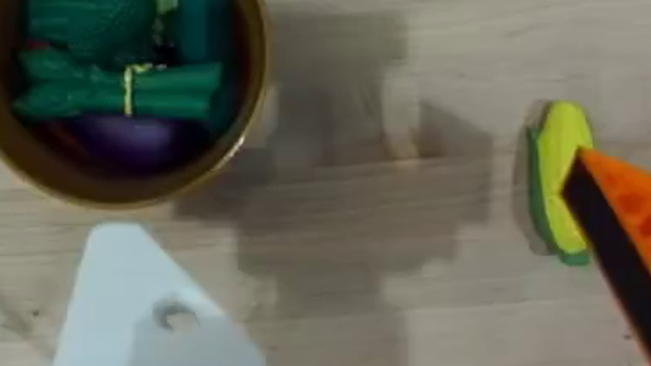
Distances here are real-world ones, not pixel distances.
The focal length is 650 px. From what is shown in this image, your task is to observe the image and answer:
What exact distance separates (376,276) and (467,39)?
0.503ft

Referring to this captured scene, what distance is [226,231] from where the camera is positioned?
0.383 m

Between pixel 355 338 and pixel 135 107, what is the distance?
190 millimetres

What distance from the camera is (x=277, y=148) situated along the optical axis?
38.7 cm

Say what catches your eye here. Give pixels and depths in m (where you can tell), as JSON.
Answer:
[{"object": "bare white holder", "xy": [133, 359]}, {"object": "bucket", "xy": [110, 39], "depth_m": 0.320}]

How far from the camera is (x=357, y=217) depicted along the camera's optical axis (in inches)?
15.52

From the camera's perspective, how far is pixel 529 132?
0.405m

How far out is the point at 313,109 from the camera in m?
0.389

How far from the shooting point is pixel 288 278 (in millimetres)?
389

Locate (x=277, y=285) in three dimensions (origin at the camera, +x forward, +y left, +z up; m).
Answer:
(0.388, 0.029, -0.061)

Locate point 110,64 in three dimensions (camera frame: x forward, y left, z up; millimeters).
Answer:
(325, 111, 61)

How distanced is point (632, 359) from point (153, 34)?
34.6cm

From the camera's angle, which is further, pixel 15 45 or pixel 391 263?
pixel 391 263

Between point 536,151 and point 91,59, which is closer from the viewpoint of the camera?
point 91,59

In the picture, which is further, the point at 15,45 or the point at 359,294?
the point at 359,294

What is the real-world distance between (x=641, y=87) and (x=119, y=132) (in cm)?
31.4

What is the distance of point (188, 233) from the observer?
380mm

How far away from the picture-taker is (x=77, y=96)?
0.314 meters
